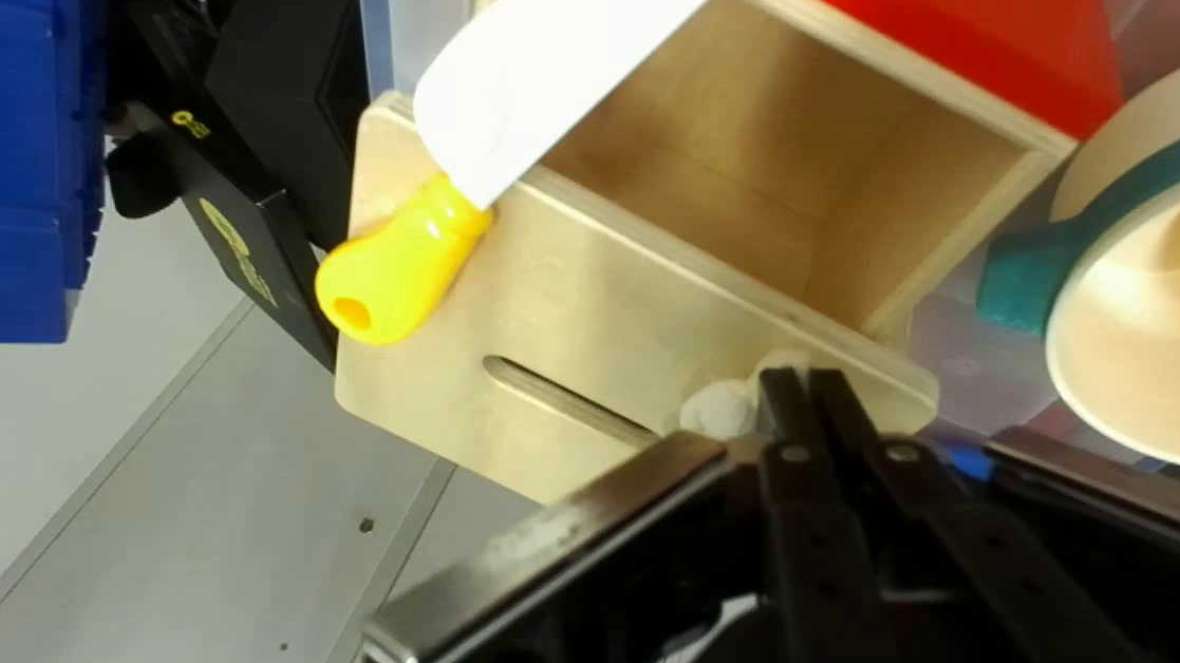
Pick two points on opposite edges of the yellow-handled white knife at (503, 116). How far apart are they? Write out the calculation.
Actual span ≈ 2.7 cm
Endpoints: (436, 57), (545, 153)
Apparent span = √((545 − 436)² + (153 − 57)²) = 145 px
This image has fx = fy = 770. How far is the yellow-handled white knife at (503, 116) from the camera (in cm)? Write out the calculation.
Distance = focal length × actual span / apparent span = 770 × 2.7 / 145 = 14.3 cm
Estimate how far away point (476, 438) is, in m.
0.264
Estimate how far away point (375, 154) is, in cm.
17.7
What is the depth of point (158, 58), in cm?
48.0
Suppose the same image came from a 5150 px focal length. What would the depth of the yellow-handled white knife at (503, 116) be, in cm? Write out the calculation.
Distance = focal length × actual span / apparent span = 5150 × 2.7 / 145 = 95.9 cm
